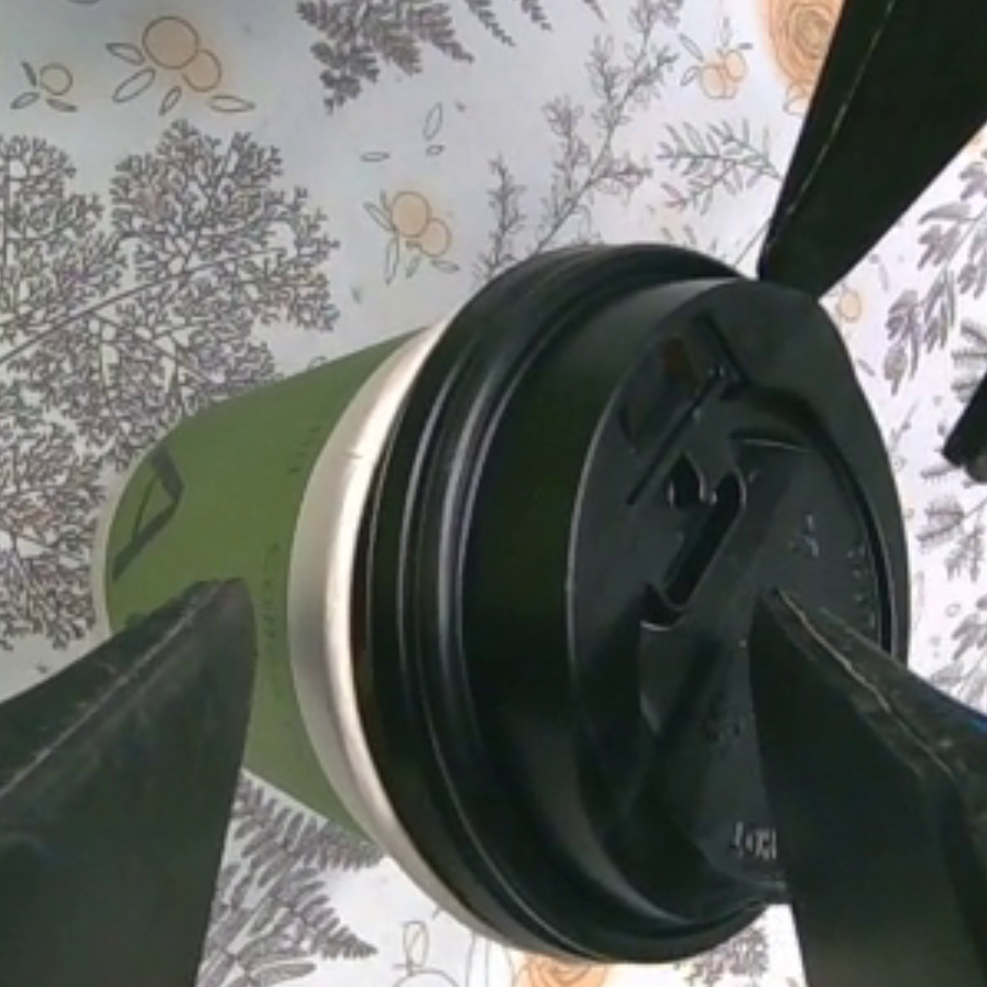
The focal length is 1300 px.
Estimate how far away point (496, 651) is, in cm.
13.6
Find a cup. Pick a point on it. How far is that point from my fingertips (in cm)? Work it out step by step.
Where the fingertips would meet: pixel (500, 617), depth ≈ 14.9 cm
Cup: pixel (506, 529), depth ≈ 13.7 cm
Forward = object depth − fingertip depth = 13.7 − 14.9 = -1.2 cm
Right of the fingertips ≈ 0.1 cm
Down from the fingertips ≈ -1.1 cm
Straight-line distance = √(forward² + right² + down²) = √((-1.2)² + 0.1² + (-1.1)²) = 1.6 cm
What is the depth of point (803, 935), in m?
0.125
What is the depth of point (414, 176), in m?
0.278
